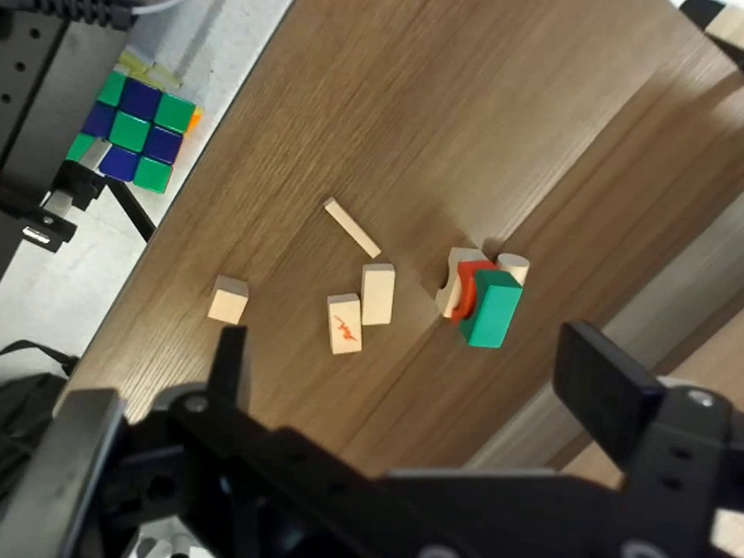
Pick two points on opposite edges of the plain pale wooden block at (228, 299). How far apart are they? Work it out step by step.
Physical size ≈ 3.9 cm
Edge pixels: (223, 320), (234, 279)
Size in the image = √((234 - 223)² + (320 - 279)²) = 42 px
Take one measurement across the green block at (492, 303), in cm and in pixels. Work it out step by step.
Physical size ≈ 6.7 cm
Edge pixels: (479, 347), (502, 271)
Size in the image = √((502 - 479)² + (347 - 271)²) = 79 px
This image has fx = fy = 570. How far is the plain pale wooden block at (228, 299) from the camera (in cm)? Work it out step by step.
Distance = focal length · physical size / size in the image = 570 · 3.9 / 42 = 52.9 cm
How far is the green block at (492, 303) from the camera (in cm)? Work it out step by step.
Distance = focal length · physical size / size in the image = 570 · 6.7 / 79 = 48.3 cm
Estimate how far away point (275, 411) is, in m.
0.624
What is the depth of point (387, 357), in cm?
60.3
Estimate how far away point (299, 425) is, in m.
0.639
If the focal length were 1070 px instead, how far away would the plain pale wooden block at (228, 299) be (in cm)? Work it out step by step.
Distance = focal length · physical size / size in the image = 1070 · 3.9 / 42 = 99.4 cm
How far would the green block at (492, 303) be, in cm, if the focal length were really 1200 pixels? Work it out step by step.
Distance = focal length · physical size / size in the image = 1200 · 6.7 / 79 = 101.8 cm
